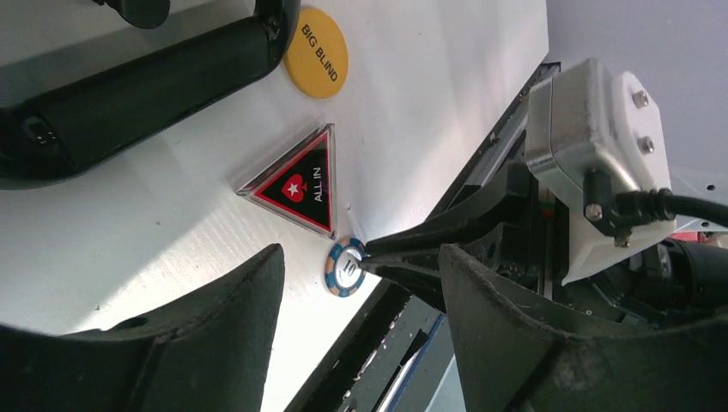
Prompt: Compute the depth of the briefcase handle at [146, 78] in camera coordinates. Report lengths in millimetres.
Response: 125 millimetres

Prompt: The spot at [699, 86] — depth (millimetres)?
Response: 547 millimetres

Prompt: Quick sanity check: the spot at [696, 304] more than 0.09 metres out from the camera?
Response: Yes

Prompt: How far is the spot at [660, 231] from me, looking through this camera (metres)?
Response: 0.113 metres

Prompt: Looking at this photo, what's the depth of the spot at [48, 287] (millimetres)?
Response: 126 millimetres

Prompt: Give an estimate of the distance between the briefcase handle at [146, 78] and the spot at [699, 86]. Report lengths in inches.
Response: 28.6 inches

